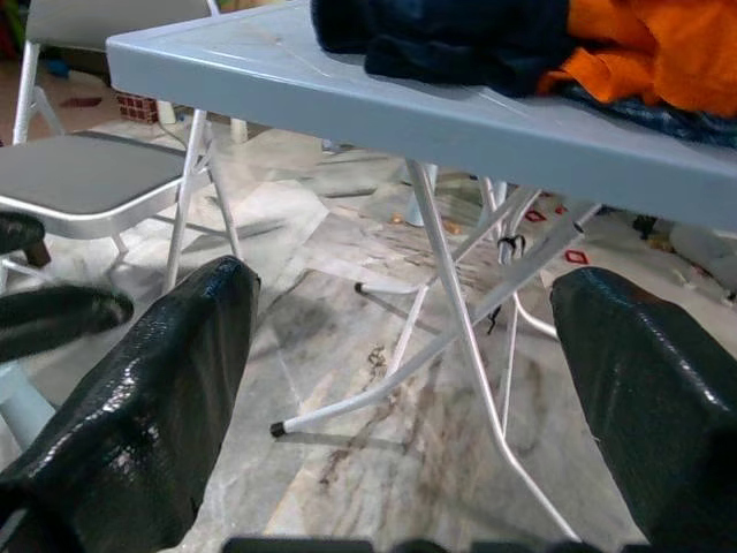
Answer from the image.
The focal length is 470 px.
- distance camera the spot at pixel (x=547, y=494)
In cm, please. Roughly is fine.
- Close to 90 cm.
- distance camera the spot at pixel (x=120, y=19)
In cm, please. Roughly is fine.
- Close to 94 cm.
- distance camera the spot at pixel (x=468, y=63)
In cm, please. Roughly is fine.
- Close to 41 cm.
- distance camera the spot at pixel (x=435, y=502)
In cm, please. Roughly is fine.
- Close to 88 cm.
